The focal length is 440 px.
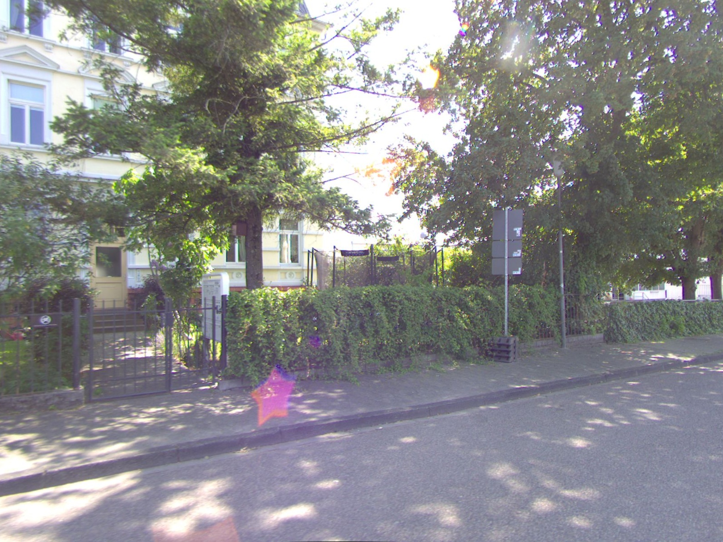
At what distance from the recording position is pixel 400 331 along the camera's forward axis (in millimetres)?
8178

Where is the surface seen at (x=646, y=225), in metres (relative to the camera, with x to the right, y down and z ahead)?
(6.42, -0.98, 10.29)

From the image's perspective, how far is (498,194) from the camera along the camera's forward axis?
10.9 meters

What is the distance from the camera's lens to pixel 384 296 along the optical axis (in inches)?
308

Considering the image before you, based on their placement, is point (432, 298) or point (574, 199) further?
point (574, 199)

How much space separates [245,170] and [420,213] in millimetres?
8320

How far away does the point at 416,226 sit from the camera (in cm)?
1534

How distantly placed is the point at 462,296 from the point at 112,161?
13.6 metres

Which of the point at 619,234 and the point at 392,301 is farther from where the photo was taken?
the point at 619,234

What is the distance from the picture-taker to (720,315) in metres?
15.5

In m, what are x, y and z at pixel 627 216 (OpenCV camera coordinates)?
(6.38, -1.26, 10.96)

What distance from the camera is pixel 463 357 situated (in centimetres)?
887

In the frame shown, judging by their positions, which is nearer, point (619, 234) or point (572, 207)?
point (619, 234)

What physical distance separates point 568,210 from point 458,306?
18.8 feet

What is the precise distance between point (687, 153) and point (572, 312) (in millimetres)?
4352

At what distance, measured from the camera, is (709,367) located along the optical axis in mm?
8554

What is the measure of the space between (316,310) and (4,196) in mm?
4292

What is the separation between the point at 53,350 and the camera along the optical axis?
23.6 ft

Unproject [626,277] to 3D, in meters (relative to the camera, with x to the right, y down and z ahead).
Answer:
(10.03, 0.23, 17.27)

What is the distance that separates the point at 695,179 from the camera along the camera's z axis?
10.6 metres

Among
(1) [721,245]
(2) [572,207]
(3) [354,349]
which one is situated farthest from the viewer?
(1) [721,245]

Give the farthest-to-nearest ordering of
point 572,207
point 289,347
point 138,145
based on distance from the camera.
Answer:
point 572,207 → point 289,347 → point 138,145

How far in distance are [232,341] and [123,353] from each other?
542 cm
